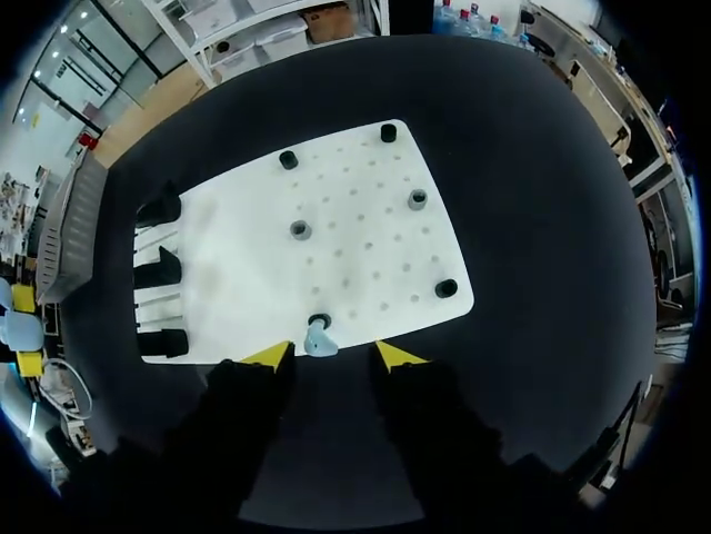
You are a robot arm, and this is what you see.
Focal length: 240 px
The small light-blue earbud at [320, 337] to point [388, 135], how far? Around 5.9 in.
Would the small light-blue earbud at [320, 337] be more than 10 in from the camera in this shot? Nope.
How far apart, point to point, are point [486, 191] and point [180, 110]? Around 16.0 in.
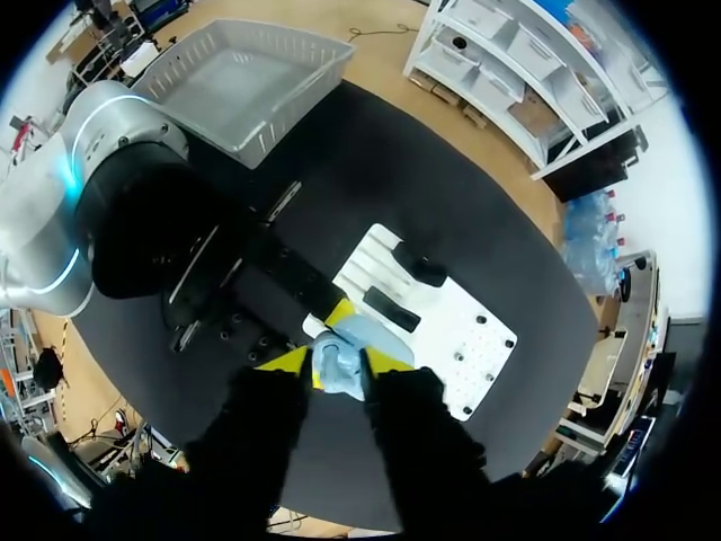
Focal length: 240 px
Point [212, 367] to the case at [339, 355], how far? Around 9.2 in.
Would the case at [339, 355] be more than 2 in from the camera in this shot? Yep.
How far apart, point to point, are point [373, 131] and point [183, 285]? Around 12.3 in.
